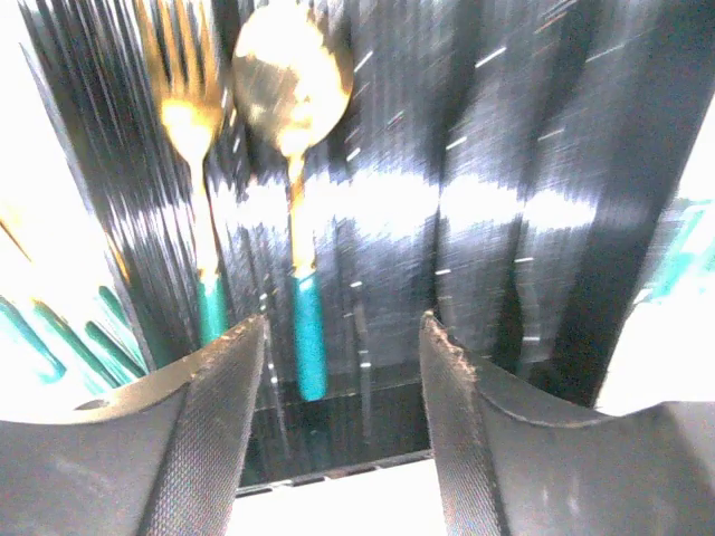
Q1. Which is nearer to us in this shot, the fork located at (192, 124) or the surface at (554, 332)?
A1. fork located at (192, 124)

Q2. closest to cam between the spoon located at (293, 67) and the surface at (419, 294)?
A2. spoon located at (293, 67)

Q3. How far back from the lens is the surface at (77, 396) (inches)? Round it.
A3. 9

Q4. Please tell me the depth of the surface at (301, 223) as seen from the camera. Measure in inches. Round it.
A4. 7

